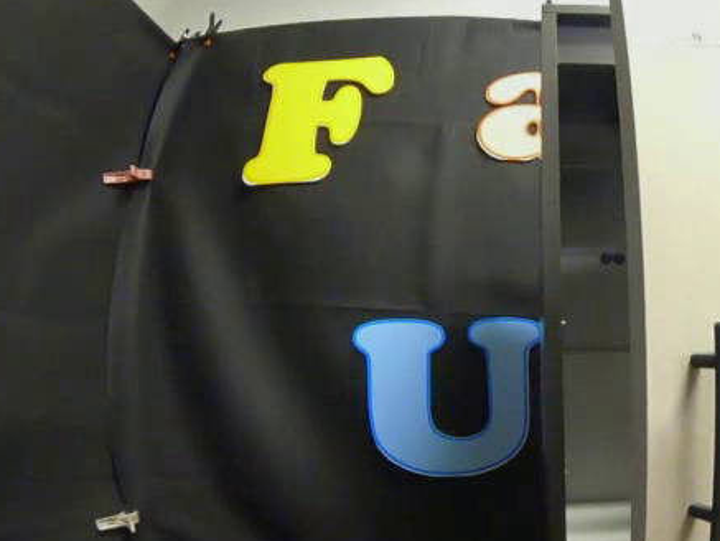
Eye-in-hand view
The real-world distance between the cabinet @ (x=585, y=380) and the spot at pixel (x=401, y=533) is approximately 0.467 metres.
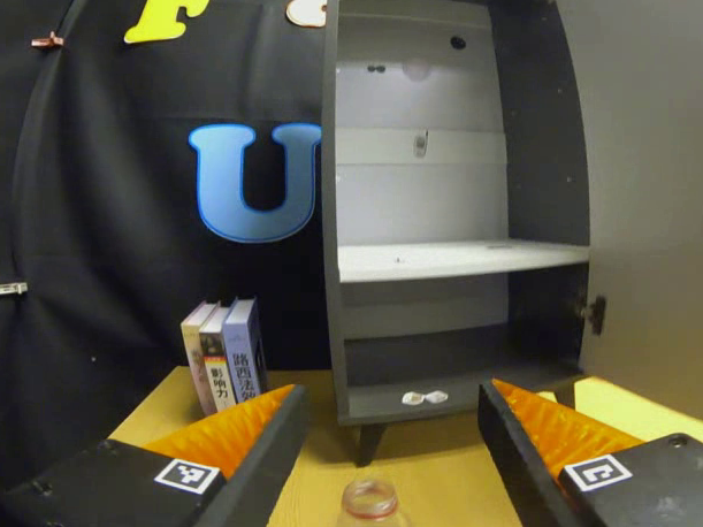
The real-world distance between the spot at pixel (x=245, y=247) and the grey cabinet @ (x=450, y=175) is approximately 0.467 metres.
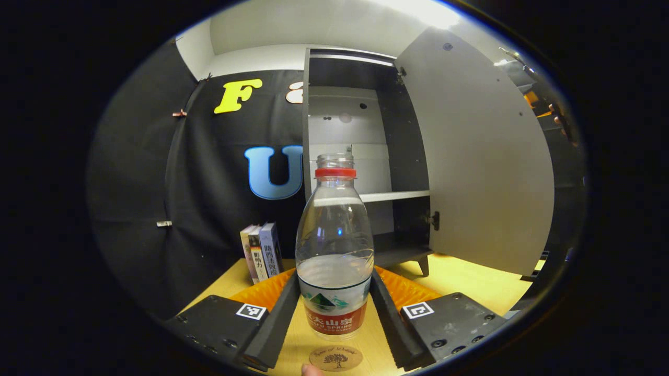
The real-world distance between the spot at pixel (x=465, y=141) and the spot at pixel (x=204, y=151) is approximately 1.068 metres.
